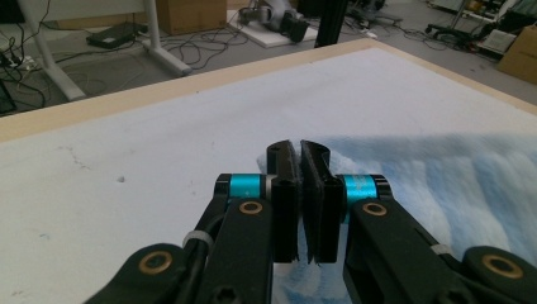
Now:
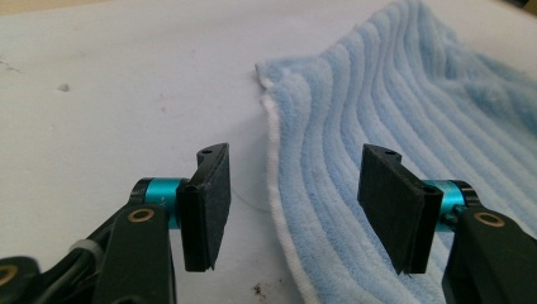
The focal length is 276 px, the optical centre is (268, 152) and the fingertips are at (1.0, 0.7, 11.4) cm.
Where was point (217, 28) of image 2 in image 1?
[229, 122]
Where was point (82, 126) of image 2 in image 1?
[137, 209]
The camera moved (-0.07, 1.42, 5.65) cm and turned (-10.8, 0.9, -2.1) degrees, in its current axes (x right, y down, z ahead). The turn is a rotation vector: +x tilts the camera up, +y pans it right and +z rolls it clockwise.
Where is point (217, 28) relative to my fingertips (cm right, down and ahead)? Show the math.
Same point in image 1: (229, 122)
Lens distortion: small
With the camera's turn undone = (229, 122) rotated by (10.8, -0.9, 2.1) degrees = (225, 66)
Disparity in y = 66 - 28 = 38 px
Pixels from centre = 66 - 152 = -86 px
Depth = (focal length * move down - pixels from centre * move ahead) / disparity = (276 * 1.42 - (-86) * 5.65) / 38 = (391.92 - (-485.9)) / 38 = 877.82 / 38 = 23.1 cm
Right of the camera = (x - centre x) * depth / focal length = (217 - 268) * 23.1 / 276 = -4.3 cm
Down from the camera = (y - centre y) * depth / focal length = (28 - 152) * 23.1 / 276 = -10.4 cm
From the fingertips = (right, down, depth) - fingertips = (-4.3, -10.4, 23.1) - (1.0, 0.7, 11.4) = (-5.3, -11.1, 11.7) cm
If I closed now, would that point be between the fingertips? no
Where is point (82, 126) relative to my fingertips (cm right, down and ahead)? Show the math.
Same point in image 1: (137, 209)
Lens distortion: small
With the camera's turn undone = (137, 209) rotated by (10.8, -0.9, 2.1) degrees = (133, 152)
Disparity in x = 133 - 82 = 51 px
Pixels from centre = 133 - 268 = -135 px
Depth = (focal length * move right - pixels from centre * move ahead) / disparity = (276 * (-0.07) - (-135) * 5.65) / 51 = (-19.32 - (-762.75)) / 51 = 743.43 / 51 = 14.6 cm
Right of the camera = (x - centre x) * depth / focal length = (82 - 268) * 14.6 / 276 = -9.8 cm
Down from the camera = (y - centre y) * depth / focal length = (126 - 152) * 14.6 / 276 = -1.4 cm
From the fingertips = (right, down, depth) - fingertips = (-9.8, -1.4, 14.6) - (1.0, 0.7, 11.4) = (-10.8, -2.1, 3.2) cm
If I closed now, would that point be between the fingertips? no
